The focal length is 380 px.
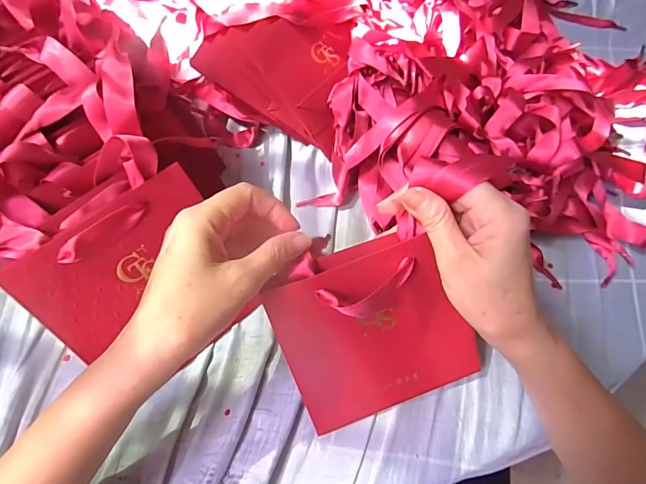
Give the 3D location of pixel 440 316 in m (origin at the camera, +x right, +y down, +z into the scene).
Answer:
(0.086, 0.055, 0.280)

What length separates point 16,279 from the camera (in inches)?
9.75

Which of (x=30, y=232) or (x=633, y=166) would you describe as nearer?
(x=30, y=232)

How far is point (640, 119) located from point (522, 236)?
37.7 cm

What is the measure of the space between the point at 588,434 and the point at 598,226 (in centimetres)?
20.2

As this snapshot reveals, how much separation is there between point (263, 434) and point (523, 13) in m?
0.512

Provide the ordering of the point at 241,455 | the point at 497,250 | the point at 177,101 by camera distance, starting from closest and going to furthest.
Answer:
the point at 497,250 < the point at 241,455 < the point at 177,101

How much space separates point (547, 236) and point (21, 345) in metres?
0.486

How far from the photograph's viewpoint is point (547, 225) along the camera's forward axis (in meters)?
0.353

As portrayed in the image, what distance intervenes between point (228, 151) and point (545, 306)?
35.5 cm

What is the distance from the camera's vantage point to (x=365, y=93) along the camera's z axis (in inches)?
15.12

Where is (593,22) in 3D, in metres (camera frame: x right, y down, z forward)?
(0.363, -0.295, 0.512)

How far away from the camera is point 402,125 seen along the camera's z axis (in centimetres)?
37.1

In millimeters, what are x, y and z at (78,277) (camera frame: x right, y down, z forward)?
(-171, 25, 267)

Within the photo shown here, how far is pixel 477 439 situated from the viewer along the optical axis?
0.986ft

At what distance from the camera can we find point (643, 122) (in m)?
0.445

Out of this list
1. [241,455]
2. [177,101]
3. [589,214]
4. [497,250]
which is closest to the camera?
[497,250]

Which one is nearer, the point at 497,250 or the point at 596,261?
the point at 497,250

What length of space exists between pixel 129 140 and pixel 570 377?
0.327 metres

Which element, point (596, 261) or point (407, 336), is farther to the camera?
point (596, 261)

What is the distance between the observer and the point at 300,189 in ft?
1.318

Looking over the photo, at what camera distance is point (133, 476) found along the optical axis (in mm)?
285

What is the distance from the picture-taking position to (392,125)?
14.81 inches
